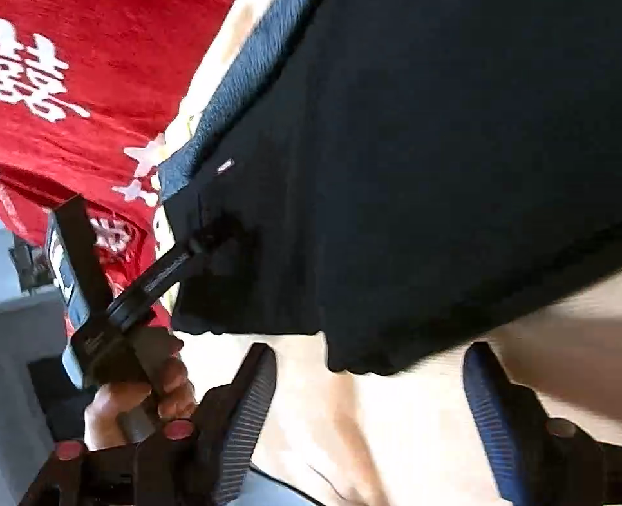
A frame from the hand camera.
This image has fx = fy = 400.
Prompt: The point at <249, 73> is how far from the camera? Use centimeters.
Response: 22.6 centimeters

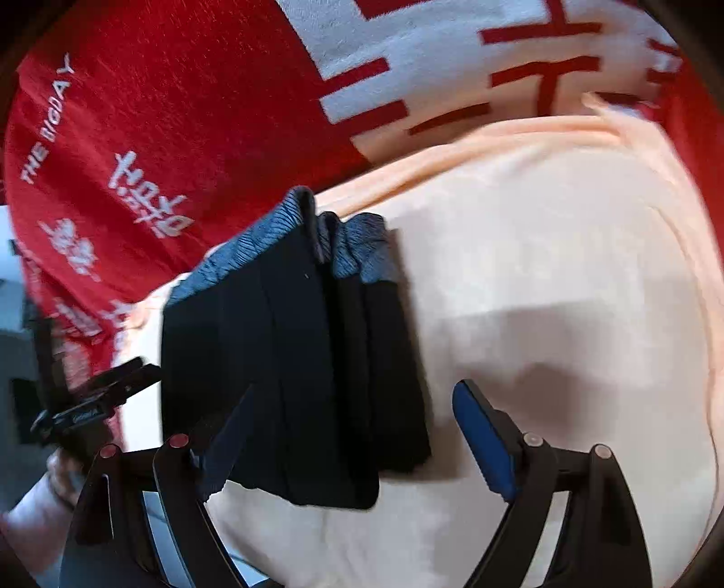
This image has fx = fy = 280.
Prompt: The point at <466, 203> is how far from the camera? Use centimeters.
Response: 17.2 centimeters

